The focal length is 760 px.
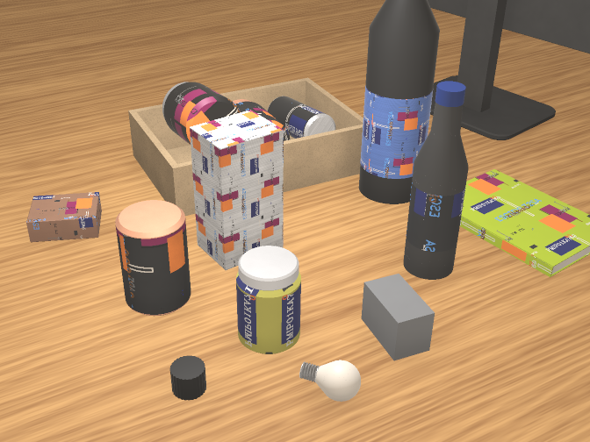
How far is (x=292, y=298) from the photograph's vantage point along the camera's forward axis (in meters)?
0.758

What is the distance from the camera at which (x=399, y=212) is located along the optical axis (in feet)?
3.386

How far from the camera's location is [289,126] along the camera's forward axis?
1141mm

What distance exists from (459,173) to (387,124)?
7.14 inches

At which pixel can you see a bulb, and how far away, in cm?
[334, 379], 71.5 cm

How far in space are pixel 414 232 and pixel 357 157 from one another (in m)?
0.251

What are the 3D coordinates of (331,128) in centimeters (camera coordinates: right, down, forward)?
(5.3, -13.5, 111.5)

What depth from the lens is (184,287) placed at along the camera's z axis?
2.760ft

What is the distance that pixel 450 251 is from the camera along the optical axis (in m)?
0.891

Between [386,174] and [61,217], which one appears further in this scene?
[386,174]

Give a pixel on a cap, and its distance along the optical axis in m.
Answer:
(188,377), 0.722 m

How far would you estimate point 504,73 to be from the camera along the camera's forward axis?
1.469m

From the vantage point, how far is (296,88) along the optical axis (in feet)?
4.030

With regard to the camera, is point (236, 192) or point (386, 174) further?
point (386, 174)

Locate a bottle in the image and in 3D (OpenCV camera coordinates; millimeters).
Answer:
[437, 189], at (156, -34, 840)

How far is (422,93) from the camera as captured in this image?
3.189 ft

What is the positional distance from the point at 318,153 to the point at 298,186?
0.055m

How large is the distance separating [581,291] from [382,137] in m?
0.311

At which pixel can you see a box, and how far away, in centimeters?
[237,185], 86.5 centimeters

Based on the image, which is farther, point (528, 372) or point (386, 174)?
point (386, 174)

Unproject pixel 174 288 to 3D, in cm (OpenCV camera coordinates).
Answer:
(-13.1, 7.3, 82.6)
